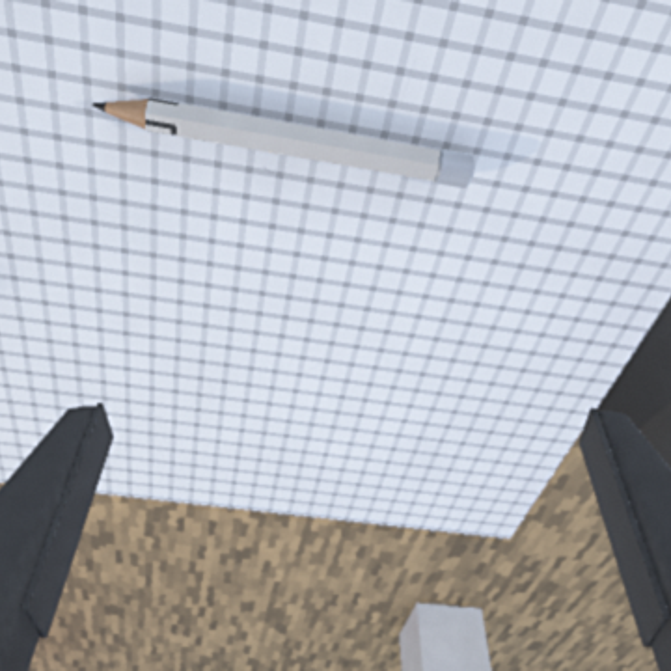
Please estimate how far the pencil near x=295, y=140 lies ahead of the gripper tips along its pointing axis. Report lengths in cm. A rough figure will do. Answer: 11 centimeters
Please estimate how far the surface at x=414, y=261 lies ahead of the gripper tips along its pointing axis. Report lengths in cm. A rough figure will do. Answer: 13 centimeters
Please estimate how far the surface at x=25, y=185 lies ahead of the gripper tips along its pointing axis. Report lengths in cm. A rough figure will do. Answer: 12 centimeters
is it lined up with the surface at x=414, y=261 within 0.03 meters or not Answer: no
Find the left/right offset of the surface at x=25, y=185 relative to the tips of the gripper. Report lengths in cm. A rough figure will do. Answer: 11 centimeters left
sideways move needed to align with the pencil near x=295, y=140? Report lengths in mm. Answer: 16 millimeters left
